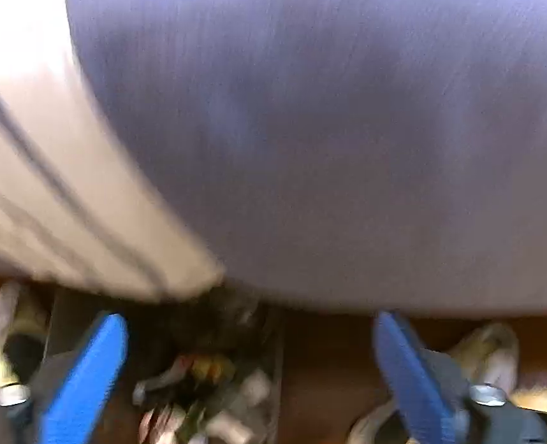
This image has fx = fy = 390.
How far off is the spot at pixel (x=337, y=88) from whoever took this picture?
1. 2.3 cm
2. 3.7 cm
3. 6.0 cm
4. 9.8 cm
4.
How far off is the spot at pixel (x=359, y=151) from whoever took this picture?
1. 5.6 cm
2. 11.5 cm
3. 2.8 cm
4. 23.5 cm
2.
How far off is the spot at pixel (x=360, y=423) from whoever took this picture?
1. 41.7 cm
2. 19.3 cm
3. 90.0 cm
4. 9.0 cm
1.
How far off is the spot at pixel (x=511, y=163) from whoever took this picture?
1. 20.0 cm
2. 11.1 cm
2.
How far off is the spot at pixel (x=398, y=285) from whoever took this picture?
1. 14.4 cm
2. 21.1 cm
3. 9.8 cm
2.
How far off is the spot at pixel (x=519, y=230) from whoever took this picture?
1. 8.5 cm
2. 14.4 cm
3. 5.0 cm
2.
